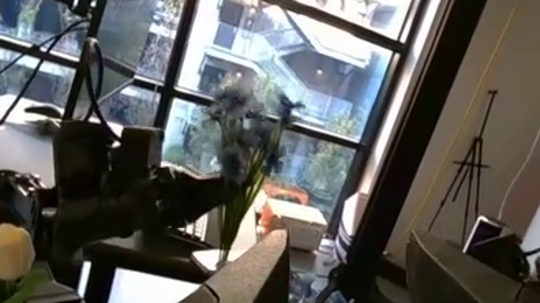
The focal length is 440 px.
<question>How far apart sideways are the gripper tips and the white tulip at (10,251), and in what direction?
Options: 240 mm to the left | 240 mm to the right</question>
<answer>240 mm to the left</answer>
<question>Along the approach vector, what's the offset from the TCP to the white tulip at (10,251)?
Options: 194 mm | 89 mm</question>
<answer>194 mm</answer>
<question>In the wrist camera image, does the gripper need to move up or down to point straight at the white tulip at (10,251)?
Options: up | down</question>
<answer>down</answer>
